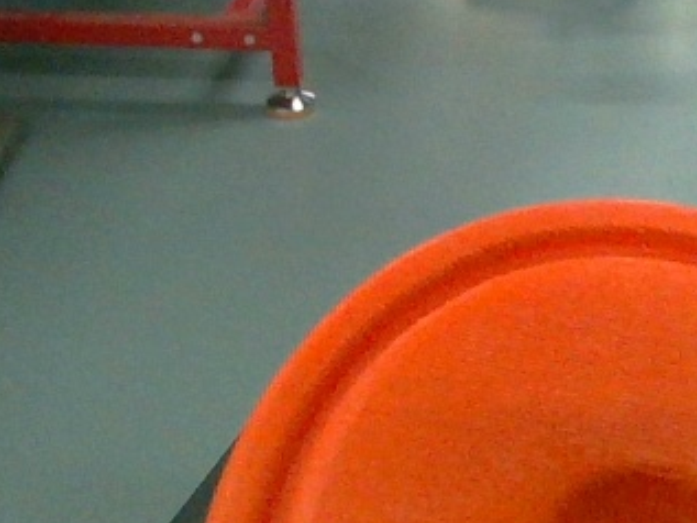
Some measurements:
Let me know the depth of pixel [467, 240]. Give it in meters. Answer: 0.079
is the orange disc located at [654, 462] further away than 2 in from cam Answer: Yes.
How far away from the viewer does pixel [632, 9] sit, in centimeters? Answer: 177.2
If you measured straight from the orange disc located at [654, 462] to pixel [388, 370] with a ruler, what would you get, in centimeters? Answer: 2.5
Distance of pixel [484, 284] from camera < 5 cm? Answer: No.
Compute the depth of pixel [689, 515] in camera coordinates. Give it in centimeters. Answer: 7.6
